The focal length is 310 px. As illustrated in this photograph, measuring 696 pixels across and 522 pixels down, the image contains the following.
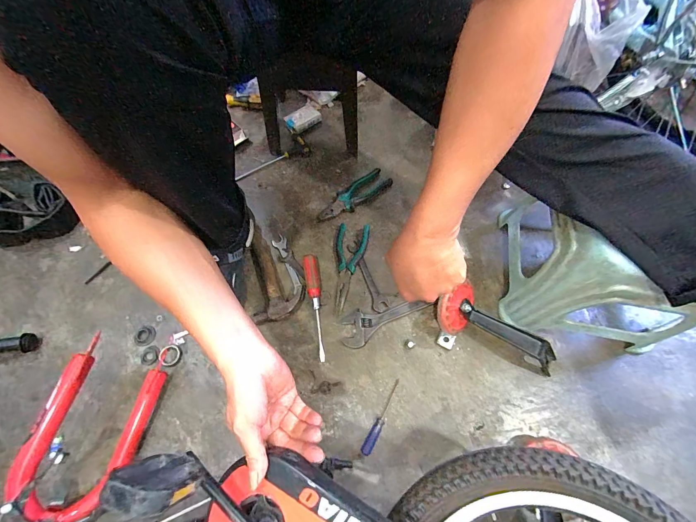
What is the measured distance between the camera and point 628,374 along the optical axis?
0.554 meters

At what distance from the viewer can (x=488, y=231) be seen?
2.300ft

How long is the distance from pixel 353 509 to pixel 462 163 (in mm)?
359

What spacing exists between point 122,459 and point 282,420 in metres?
0.294

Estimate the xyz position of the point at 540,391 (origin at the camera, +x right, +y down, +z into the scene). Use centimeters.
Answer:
(33.7, 22.8, 54.2)

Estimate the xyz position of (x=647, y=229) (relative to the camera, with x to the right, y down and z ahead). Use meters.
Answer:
(0.384, -0.040, 0.397)

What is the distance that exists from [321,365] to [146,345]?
1.054 ft

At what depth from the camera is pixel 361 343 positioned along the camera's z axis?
1.844 ft

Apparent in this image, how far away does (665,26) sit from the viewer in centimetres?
47.4

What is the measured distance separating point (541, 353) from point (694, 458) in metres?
0.279

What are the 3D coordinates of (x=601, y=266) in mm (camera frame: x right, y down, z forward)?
(348, 8, 425)

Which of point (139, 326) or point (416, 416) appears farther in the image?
point (139, 326)

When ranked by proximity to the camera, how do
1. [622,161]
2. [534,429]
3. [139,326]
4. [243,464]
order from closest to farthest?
1. [243,464]
2. [622,161]
3. [534,429]
4. [139,326]

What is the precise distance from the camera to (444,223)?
339mm

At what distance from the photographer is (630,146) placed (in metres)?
0.388

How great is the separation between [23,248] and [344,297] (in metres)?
0.673

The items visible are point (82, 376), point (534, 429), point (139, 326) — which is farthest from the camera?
point (139, 326)

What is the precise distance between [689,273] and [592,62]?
1.208 ft

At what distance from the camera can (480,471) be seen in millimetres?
335

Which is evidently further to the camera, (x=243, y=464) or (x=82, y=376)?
(x=82, y=376)

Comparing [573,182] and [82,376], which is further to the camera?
[82,376]

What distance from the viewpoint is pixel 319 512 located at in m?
0.311

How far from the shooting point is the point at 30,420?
0.517 m
